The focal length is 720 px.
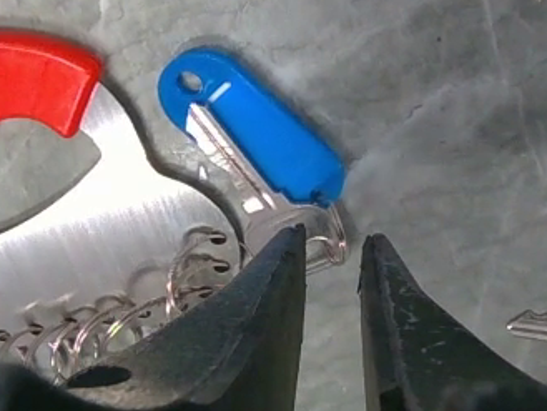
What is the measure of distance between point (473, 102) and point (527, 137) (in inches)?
0.62

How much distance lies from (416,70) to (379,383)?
0.301ft

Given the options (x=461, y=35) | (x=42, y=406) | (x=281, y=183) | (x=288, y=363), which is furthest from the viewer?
(x=281, y=183)

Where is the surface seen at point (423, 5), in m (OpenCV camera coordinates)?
(0.032, -0.042, 0.147)

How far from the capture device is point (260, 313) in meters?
0.100

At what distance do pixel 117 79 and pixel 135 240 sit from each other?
42 millimetres

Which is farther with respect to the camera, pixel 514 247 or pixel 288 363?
pixel 514 247

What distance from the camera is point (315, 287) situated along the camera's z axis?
7.42 inches

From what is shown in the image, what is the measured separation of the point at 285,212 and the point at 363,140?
2.6 cm

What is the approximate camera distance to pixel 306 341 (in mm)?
199

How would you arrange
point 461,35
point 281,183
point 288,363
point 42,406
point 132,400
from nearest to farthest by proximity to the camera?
1. point 42,406
2. point 132,400
3. point 288,363
4. point 461,35
5. point 281,183

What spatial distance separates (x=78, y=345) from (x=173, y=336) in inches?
4.58

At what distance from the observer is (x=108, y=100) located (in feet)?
0.544

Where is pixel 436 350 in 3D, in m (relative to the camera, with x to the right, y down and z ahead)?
(0.020, 0.017, 0.085)

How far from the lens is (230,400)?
2.93 inches

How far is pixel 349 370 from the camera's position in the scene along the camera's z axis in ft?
0.663

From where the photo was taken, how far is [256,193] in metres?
0.173

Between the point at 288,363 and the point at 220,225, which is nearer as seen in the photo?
the point at 288,363

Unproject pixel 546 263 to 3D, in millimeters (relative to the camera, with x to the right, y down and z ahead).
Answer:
(69, 15, 175)

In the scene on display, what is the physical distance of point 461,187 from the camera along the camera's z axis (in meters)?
0.168

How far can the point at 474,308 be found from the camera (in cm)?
18.6

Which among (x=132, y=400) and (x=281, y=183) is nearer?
(x=132, y=400)

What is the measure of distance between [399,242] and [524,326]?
1.68 inches
